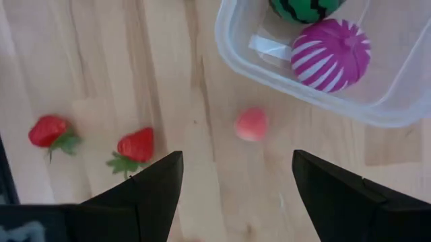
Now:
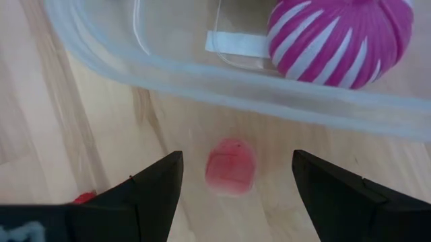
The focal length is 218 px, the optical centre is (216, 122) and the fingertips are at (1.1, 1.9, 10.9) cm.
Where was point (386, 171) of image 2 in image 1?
[339, 139]
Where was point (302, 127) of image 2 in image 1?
[297, 101]
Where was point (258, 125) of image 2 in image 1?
[271, 95]
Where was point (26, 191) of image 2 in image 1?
[100, 122]
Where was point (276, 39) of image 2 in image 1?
[296, 56]
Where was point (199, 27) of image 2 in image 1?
[249, 31]
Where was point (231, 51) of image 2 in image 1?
[265, 51]
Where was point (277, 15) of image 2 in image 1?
[300, 42]
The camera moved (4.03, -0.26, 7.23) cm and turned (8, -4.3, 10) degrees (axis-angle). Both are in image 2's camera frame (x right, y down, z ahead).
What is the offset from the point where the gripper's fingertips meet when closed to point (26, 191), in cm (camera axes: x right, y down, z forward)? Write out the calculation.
Same point in image 1: (100, 122)
Lens distortion: small
With the camera's turn undone = (100, 122) rotated by (-8, 4.3, -10) degrees = (123, 170)
Parallax in x = 123 - 26 = 97 px
Pixels from centre = 123 - 216 = -93 px
Depth = (focal length * move right - pixels from centre * move ahead) / parallax = (218 * 4.03 - (-93) * 7.23) / 97 = (878.54 - (-672.39)) / 97 = 1550.93 / 97 = 16.0 cm
Right of the camera: about -14.1 cm
Down from the camera: about 5.2 cm
From the fingertips = (right, down, depth) - fingertips = (-14.1, 5.2, 16.0) - (1.1, 1.9, 10.9) = (-15.2, 3.3, 5.1) cm
Between the fingers? no
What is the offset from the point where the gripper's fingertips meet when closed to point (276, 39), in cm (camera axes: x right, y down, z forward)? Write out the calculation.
Same point in image 1: (296, 56)
Lens distortion: small
With the camera's turn undone = (296, 56) rotated by (-8, 4.3, -10) degrees = (302, 73)
Parallax in y = 73 - 39 = 34 px
Pixels from centre = 73 - 122 = -49 px
Depth = (focal length * move down - pixels from centre * move ahead) / parallax = (218 * (-0.26) - (-49) * 7.23) / 34 = (-56.68 - (-354.27)) / 34 = 297.59 / 34 = 8.8 cm
Right of the camera = (x - centre x) * depth / focal length = (276 - 216) * 8.8 / 218 = 2.4 cm
Down from the camera = (y - centre y) * depth / focal length = (39 - 122) * 8.8 / 218 = -3.4 cm
From the fingertips = (right, down, depth) - fingertips = (2.4, -3.4, 8.8) - (1.1, 1.9, 10.9) = (1.3, -5.3, -2.1) cm
Between the fingers? no
